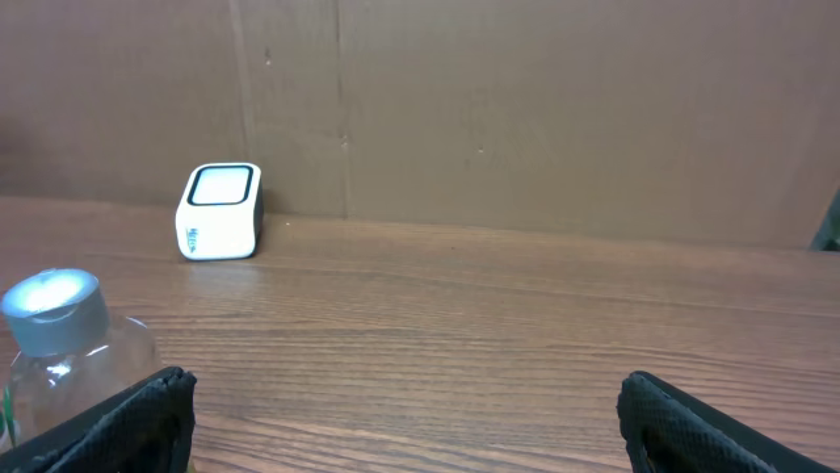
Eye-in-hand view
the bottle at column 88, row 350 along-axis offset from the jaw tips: 6.9 centimeters
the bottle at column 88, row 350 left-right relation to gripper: left
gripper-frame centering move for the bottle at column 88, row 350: 13.9 centimeters left / 4.7 centimeters down
